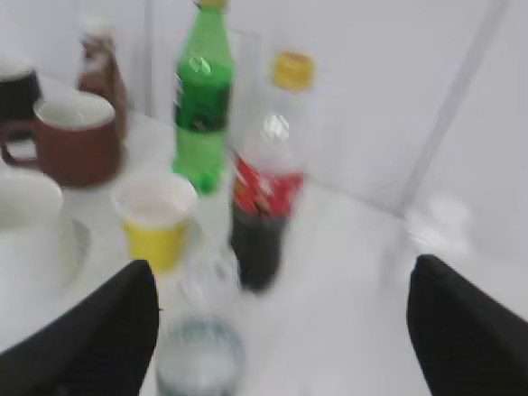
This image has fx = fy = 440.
* **the white mug lateral offset relative to the gripper:** 19 centimeters to the left
* **the bottle @ 205,68 lateral offset relative to the gripper:** 7 centimeters to the left
* **gripper advance to level with the bottle @ 205,68:** 36 centimeters
* **EE-frame vertical error the bottle @ 205,68:** 1 centimeter up
* **fingers to the white mug forward along the approach axis:** 21 centimeters
